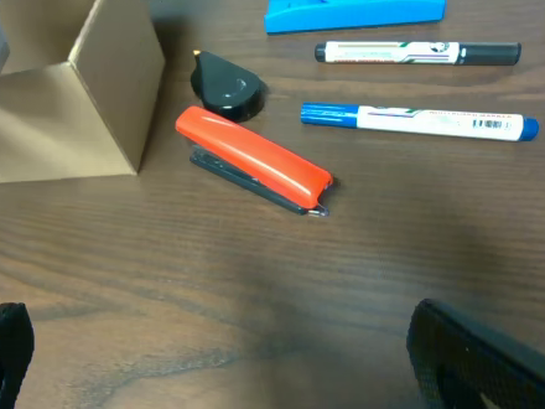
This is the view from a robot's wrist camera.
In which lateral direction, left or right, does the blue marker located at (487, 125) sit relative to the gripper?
right
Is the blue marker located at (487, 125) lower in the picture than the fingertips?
no
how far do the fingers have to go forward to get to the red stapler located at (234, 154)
154mm
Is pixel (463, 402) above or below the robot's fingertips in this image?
below
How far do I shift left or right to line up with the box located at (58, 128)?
left by 100mm
